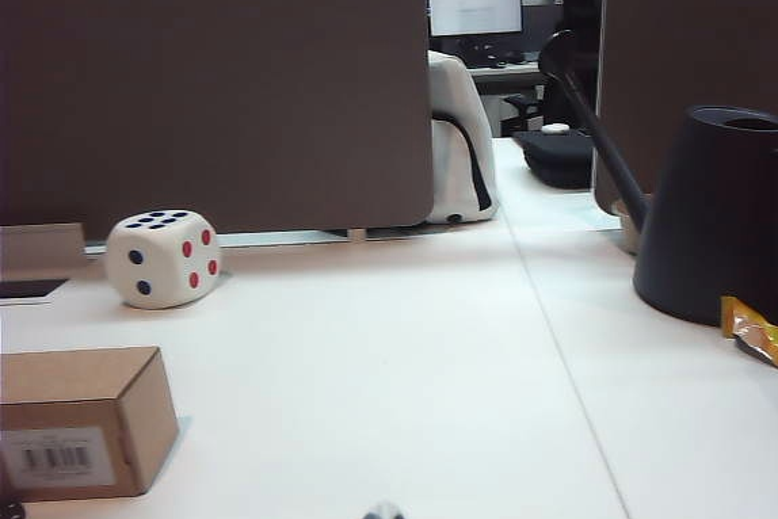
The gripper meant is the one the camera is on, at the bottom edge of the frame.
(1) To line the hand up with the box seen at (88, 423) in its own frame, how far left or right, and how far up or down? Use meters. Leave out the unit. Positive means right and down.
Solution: [-0.194, 0.171]
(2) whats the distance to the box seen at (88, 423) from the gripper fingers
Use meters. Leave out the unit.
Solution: 0.320
